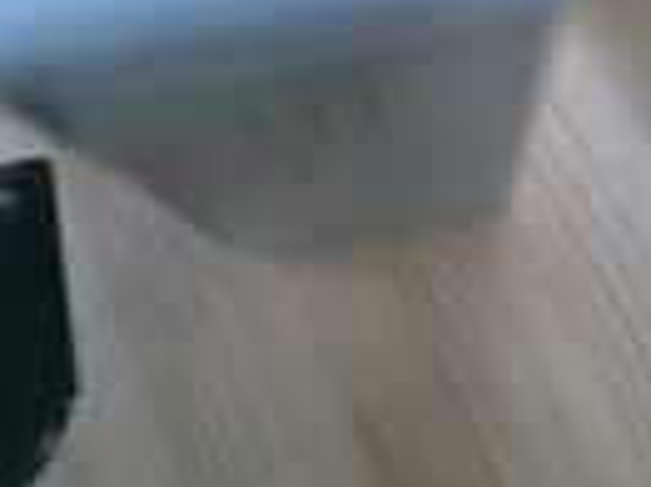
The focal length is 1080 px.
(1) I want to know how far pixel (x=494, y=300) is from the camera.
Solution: roughly 14.3 centimetres
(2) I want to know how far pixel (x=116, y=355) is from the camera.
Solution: roughly 15.0 centimetres
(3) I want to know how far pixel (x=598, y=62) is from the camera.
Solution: roughly 14.4 centimetres
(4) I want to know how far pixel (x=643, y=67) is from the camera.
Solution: roughly 14.3 centimetres
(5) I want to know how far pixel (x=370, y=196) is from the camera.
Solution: roughly 12.3 centimetres
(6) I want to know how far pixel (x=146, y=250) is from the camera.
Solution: roughly 15.1 centimetres
